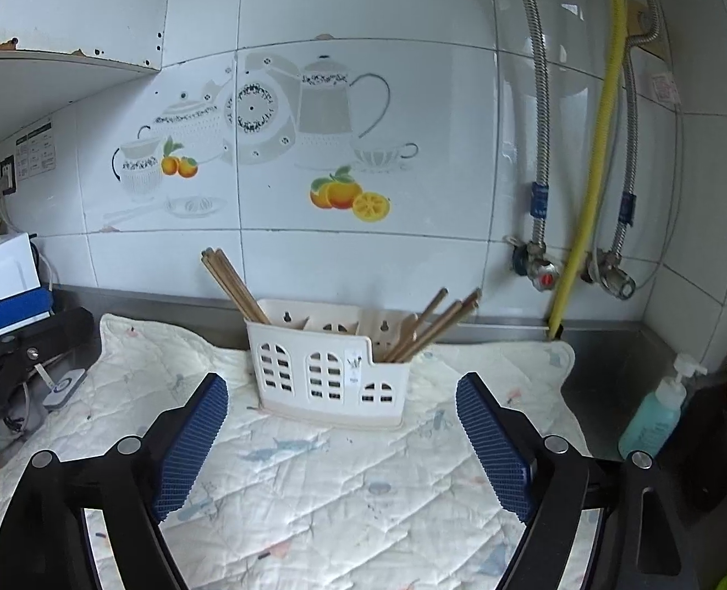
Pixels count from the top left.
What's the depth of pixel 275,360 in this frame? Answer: Approximately 386 mm.
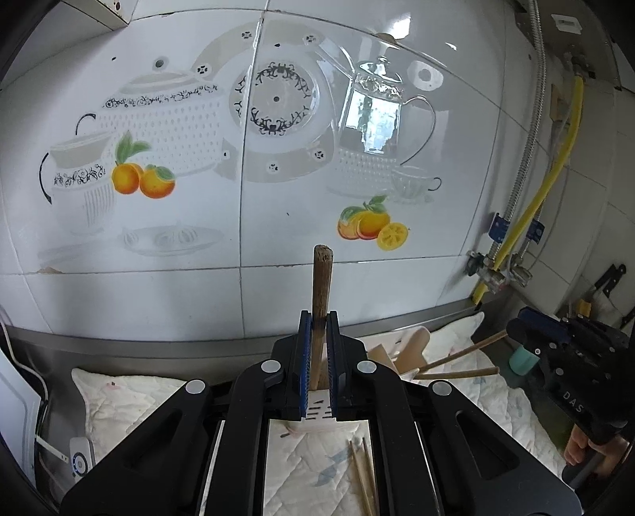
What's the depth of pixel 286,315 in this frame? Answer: Approximately 299 mm.
